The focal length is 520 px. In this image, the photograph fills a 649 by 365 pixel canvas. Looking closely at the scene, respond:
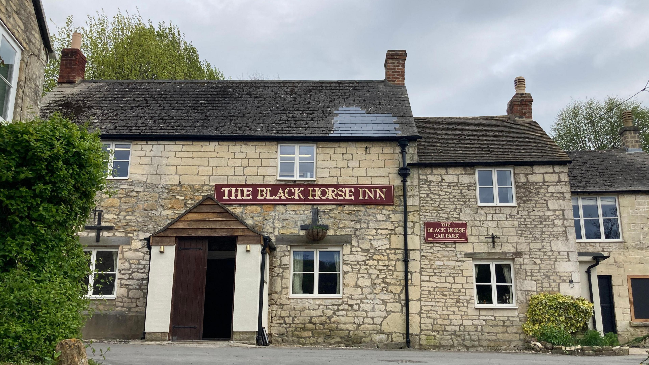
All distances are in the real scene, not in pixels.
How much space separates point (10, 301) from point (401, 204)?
32.6ft

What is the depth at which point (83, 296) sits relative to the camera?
783 centimetres

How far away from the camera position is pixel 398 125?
15156 mm

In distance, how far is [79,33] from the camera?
716 inches

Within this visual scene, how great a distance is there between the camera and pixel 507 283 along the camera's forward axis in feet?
46.1

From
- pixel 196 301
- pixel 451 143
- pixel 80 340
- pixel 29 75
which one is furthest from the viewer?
pixel 451 143

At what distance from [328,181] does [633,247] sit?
10272mm

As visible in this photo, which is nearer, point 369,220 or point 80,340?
point 80,340

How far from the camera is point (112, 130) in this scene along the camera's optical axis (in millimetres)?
14836

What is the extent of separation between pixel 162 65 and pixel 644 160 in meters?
21.5

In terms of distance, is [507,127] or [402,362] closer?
[402,362]

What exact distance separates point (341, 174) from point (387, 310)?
3874mm

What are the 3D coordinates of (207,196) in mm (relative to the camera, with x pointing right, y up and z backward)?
(-2943, -344, -13109)

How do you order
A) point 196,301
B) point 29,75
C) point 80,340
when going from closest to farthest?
point 80,340 → point 29,75 → point 196,301

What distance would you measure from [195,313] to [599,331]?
37.7ft

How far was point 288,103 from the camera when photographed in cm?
1623

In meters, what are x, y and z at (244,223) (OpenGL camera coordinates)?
(-1.98, -1.01, -12.77)

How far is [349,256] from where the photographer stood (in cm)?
1395

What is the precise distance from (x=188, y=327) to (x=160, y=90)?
815cm

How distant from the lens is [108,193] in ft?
25.9

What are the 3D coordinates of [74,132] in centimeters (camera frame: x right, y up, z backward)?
(-367, 74, -762)

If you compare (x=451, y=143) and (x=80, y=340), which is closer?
(x=80, y=340)

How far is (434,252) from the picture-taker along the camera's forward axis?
14070 mm
